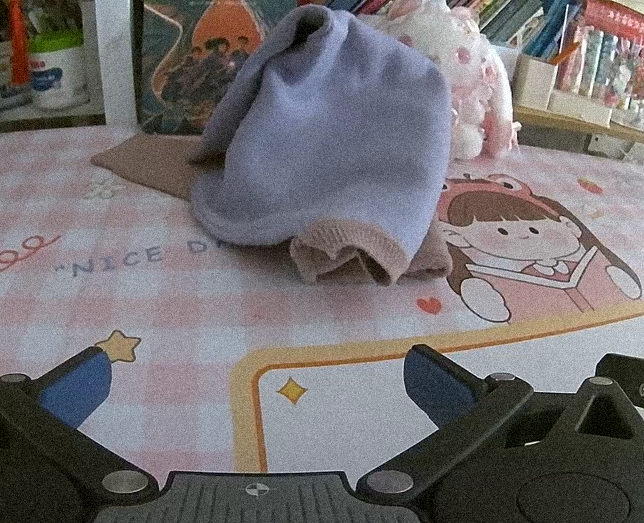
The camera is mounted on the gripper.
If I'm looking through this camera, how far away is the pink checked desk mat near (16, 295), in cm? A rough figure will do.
24
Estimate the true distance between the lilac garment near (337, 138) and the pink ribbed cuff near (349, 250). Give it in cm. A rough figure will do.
12
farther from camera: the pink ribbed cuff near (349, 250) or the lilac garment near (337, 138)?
lilac garment
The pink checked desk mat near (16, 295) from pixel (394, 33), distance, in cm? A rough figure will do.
42
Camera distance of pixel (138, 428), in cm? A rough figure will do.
19
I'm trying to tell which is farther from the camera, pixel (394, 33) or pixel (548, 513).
pixel (394, 33)
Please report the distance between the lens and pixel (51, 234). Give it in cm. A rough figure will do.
29
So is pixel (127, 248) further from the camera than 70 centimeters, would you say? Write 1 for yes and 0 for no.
0
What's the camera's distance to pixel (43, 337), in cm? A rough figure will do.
22
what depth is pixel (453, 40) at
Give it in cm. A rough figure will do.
41
